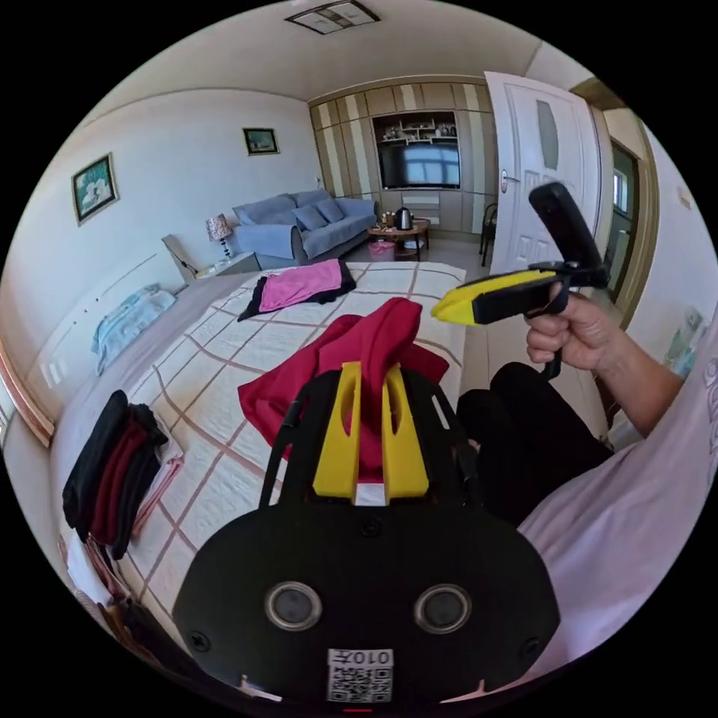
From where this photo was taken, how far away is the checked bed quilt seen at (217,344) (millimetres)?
about 577 millimetres

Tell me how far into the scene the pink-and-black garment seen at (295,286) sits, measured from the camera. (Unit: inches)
about 26.7 inches

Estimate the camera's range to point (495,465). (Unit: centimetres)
about 31.1 centimetres

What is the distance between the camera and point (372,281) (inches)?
about 26.4 inches

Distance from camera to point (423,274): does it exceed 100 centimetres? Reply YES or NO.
NO

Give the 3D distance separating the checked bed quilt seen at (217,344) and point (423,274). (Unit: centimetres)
about 71.5 centimetres

